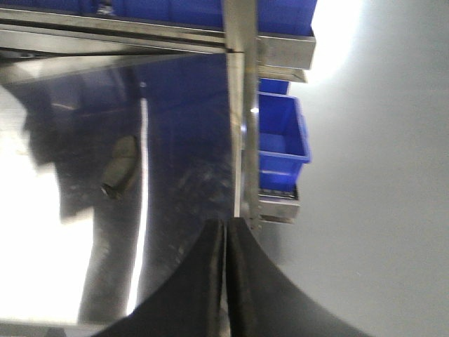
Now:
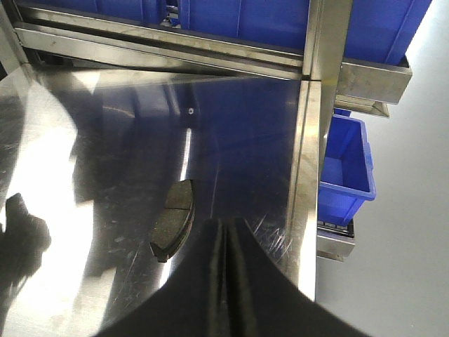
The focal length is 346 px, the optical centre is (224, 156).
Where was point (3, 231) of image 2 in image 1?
out of view
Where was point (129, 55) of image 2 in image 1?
[69, 43]
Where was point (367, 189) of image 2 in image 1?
[303, 153]
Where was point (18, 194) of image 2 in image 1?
out of view
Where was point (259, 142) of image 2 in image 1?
[192, 104]
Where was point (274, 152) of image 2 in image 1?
[205, 110]
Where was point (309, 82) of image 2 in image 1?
[233, 54]
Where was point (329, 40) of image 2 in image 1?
[244, 15]
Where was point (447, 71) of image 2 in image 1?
[371, 51]
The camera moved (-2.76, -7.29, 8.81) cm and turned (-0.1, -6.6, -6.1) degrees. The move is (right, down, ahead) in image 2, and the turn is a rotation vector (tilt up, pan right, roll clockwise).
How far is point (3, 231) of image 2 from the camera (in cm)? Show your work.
Same point in image 1: out of view, so can't triangulate
Depth ≈ 40.6 cm
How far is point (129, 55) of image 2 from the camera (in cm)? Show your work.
Same point in image 1: (69, 43)
Lens distortion: small
Without the rotation = (69, 43) rotated by (0.1, 6.6, 6.1) degrees = (127, 34)
Shift in y = 34 - 55 = -21 px
Pixels from centre = 34 - 156 = -122 px
Depth = (focal length * move down - pixels from centre * move ahead) / shift = (346 * (-7.29) - (-122) * 8.81) / (-21) = (-2522.34 - (-1074.82)) / (-21) = -1447.52 / (-21) = 68.9 cm
